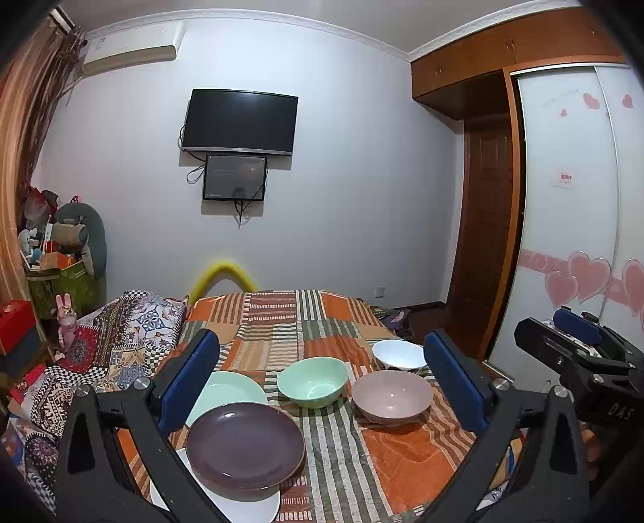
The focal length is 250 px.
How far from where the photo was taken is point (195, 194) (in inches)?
55.35

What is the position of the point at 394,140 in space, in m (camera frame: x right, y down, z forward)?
(0.600, -1.005, 1.839)

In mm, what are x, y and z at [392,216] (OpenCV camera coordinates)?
(581, -364, 1988)

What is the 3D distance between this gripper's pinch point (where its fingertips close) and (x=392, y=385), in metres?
0.420

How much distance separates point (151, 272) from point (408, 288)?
7.108 ft

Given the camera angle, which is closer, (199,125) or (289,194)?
(199,125)

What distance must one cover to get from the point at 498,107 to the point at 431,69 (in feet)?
2.204

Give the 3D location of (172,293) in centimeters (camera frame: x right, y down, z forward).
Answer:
(-103.6, 22.7, 147.4)

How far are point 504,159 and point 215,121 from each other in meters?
2.313

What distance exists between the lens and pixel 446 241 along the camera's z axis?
7.594 feet

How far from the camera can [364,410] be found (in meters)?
0.361

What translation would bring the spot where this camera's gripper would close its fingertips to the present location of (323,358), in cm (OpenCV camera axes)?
(0.0, 18.1, 38.4)

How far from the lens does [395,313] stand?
1.761m

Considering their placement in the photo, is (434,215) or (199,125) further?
(434,215)

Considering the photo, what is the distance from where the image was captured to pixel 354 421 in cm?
38.2

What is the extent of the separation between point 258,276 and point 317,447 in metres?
1.448

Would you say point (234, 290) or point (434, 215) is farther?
point (434, 215)

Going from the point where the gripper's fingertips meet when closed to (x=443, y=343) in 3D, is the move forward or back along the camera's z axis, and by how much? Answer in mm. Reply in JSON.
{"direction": "back", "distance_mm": 37}

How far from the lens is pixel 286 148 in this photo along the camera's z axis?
149.4 centimetres

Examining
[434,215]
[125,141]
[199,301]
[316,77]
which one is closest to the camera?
[199,301]

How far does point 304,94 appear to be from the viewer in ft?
4.898

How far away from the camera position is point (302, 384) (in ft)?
1.574

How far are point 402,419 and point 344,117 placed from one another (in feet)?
6.156

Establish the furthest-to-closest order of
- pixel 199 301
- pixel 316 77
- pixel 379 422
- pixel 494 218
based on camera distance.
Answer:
pixel 494 218
pixel 316 77
pixel 199 301
pixel 379 422

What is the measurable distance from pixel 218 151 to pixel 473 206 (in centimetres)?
221.5

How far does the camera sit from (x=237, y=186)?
1.426 meters

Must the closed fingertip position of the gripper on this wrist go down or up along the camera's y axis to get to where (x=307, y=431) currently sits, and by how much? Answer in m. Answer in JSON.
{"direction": "down", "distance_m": 0.260}
